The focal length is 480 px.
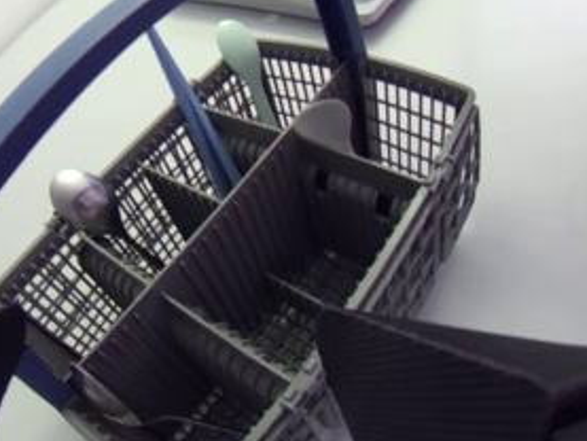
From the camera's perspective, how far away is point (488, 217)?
31.6 cm

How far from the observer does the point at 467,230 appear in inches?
12.33

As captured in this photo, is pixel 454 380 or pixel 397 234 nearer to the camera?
pixel 454 380

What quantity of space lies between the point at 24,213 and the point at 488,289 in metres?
0.400

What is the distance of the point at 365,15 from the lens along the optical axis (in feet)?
1.445

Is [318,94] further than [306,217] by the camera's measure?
No

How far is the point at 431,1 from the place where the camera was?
0.486 metres

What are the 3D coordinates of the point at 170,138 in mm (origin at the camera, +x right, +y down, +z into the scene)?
(-70, -47, 265)

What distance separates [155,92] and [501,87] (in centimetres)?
34.5

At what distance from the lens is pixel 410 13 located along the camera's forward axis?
0.479m

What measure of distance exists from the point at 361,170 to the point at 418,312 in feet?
0.351

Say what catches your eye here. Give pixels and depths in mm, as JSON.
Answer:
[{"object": "basket", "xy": [251, 251], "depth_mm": 247}]

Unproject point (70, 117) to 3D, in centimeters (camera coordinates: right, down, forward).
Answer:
(-24.5, -11.5, 48.4)

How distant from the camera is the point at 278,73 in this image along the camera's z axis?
291 mm

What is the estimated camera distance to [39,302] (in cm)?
22.5

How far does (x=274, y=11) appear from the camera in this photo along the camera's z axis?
20.67 inches

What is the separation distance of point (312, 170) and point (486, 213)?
0.475ft

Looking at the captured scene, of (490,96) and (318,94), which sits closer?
(318,94)
